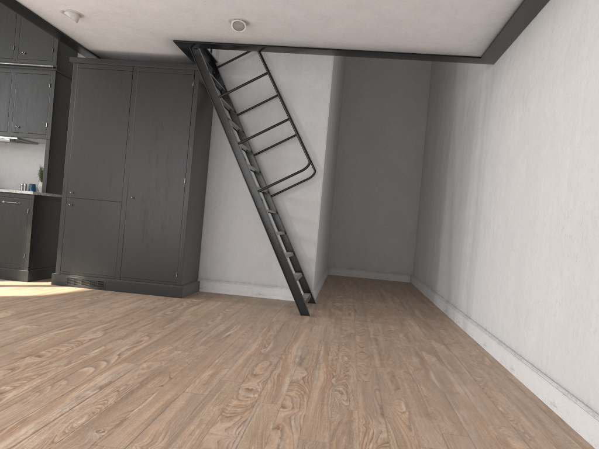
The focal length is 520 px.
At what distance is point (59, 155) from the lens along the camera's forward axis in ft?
19.1

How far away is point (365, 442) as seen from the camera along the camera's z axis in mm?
2087

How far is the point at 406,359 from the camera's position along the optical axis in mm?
3519

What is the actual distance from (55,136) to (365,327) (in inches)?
155

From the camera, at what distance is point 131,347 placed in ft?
10.6

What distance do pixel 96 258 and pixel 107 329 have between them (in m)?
1.92

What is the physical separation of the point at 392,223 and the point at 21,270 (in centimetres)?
593

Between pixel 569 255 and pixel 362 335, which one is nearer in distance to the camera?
pixel 569 255

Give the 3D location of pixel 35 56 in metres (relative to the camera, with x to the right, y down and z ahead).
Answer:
(-2.86, -1.87, 5.63)

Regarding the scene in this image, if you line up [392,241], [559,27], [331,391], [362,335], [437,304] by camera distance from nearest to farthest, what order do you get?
1. [331,391]
2. [559,27]
3. [362,335]
4. [437,304]
5. [392,241]

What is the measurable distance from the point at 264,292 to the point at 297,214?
3.08ft

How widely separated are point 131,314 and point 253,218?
78.1 inches

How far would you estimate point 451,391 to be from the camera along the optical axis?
2.89m

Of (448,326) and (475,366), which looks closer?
(475,366)

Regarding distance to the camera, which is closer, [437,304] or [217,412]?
[217,412]

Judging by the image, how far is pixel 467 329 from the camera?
15.5 feet

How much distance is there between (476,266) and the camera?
4.68 meters

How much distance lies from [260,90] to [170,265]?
7.11 feet

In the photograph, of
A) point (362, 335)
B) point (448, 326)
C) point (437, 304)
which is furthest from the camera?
point (437, 304)

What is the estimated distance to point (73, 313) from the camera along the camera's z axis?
13.4 feet

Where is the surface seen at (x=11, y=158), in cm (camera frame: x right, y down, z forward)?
(-339, -83, 610)

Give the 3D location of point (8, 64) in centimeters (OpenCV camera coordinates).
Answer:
(-314, -178, 559)

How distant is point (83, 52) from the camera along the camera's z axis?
545cm
